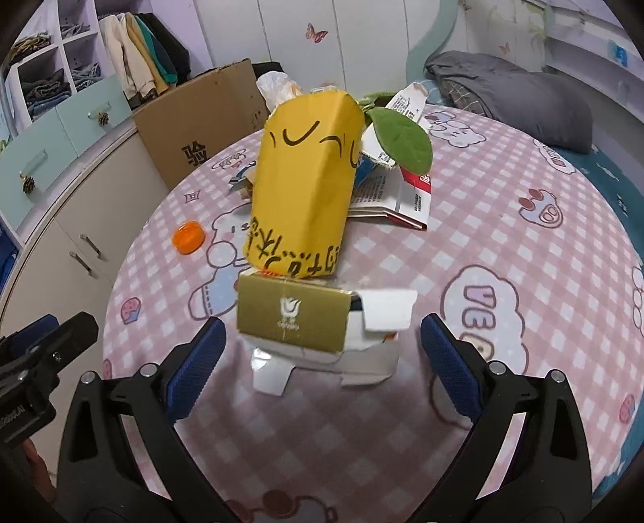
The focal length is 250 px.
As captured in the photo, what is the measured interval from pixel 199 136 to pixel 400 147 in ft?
2.79

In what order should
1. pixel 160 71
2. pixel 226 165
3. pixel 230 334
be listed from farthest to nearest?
pixel 160 71, pixel 226 165, pixel 230 334

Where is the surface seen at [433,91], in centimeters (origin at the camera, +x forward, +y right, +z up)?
(102.0, 57.3, 81.3)

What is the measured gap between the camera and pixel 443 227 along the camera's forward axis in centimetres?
16.1

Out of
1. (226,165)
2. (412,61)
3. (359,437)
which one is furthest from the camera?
(412,61)

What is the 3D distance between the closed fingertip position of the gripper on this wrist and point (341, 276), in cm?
3.0

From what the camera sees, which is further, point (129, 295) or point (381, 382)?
point (129, 295)

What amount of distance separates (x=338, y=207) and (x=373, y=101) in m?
0.11

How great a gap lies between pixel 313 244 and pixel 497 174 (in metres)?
0.21

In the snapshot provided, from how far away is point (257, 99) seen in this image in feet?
2.83

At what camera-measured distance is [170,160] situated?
0.80 metres

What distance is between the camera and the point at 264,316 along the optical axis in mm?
99

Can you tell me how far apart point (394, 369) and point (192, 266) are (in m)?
0.16

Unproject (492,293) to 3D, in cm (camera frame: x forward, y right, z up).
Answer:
(12.0, 9.9, -2.7)

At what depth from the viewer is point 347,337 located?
0.09m

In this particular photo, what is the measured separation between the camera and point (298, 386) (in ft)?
0.36

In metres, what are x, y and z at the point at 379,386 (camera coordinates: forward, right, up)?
(0.103, 0.026, -0.066)

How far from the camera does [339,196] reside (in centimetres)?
11.2

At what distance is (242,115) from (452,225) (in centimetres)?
80.0

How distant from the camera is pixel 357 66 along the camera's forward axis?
1125 millimetres

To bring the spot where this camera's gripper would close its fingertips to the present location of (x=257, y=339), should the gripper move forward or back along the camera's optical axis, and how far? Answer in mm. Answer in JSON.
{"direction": "back", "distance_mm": 27}

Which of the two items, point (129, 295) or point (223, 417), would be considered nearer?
point (223, 417)

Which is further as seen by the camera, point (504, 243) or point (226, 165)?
point (226, 165)

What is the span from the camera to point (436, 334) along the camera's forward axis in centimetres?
9.2

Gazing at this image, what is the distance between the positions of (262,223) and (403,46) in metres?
1.51

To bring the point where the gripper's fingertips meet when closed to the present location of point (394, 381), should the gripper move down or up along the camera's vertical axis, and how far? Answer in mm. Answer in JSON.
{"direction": "down", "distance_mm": 28}

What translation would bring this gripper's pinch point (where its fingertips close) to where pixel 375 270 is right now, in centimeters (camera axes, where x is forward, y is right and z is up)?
(1.9, 3.0, 2.2)
